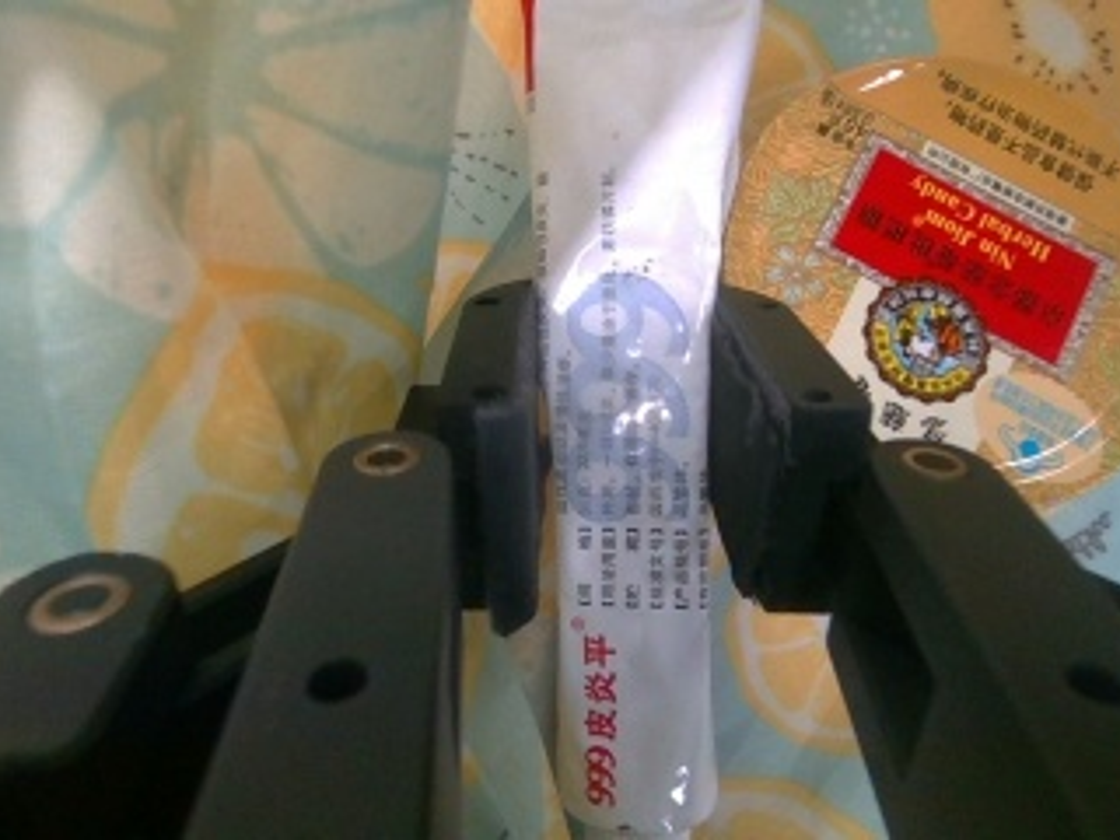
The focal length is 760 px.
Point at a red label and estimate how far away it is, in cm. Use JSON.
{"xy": [960, 278], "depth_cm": 10.8}
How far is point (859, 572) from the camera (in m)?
0.074
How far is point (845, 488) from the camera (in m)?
0.075
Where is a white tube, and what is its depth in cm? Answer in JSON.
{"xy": [631, 211], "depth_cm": 8.9}
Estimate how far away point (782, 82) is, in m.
0.137
